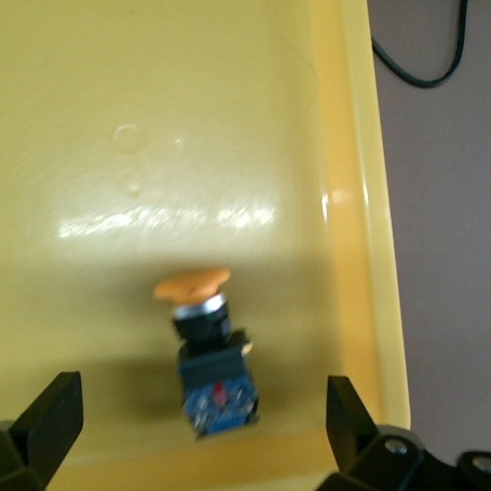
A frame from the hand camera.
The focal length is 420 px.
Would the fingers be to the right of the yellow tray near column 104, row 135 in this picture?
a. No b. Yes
b. Yes
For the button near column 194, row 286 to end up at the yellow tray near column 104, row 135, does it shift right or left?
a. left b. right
a. left
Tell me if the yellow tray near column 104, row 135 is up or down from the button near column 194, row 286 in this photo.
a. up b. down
a. up
